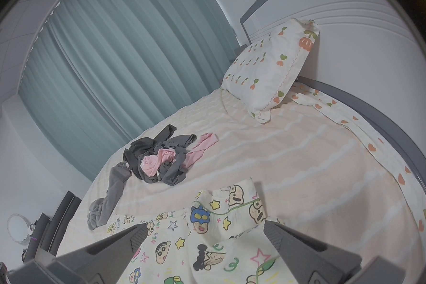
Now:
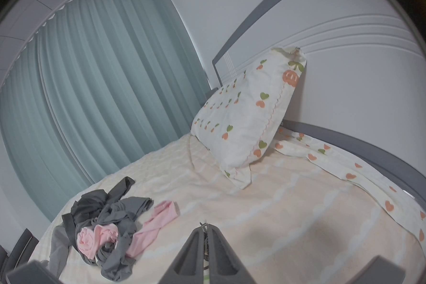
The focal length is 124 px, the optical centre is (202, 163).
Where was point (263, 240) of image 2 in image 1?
[273, 149]
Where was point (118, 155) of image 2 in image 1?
[153, 113]
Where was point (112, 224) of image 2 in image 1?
[170, 148]
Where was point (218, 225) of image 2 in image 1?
[245, 142]
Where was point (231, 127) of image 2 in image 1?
[257, 80]
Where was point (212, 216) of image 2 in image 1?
[241, 138]
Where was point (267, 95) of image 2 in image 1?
[286, 57]
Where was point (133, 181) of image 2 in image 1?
[175, 128]
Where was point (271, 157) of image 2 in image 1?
[288, 104]
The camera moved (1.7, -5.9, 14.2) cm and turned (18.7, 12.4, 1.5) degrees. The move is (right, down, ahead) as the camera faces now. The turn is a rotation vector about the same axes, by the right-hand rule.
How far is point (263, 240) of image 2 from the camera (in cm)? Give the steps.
In image 1: (273, 149)
Lens distortion: too large to triangulate
Depth by eye ≈ 15.7 cm
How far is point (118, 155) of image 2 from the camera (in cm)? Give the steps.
In image 1: (153, 113)
Lens distortion: too large to triangulate
Depth by eye ≈ 117.0 cm
